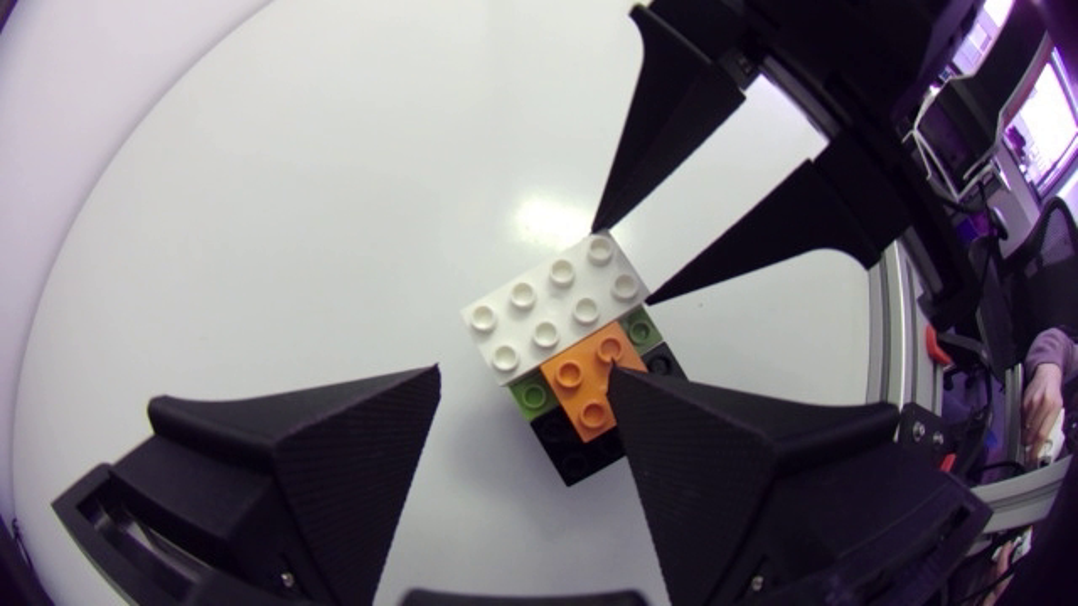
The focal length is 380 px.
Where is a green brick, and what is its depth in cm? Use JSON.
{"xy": [533, 394], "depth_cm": 13.0}
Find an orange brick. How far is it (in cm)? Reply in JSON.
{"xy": [578, 369], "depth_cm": 11.9}
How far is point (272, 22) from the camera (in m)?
0.369
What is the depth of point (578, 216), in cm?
23.7
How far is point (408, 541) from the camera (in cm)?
15.4
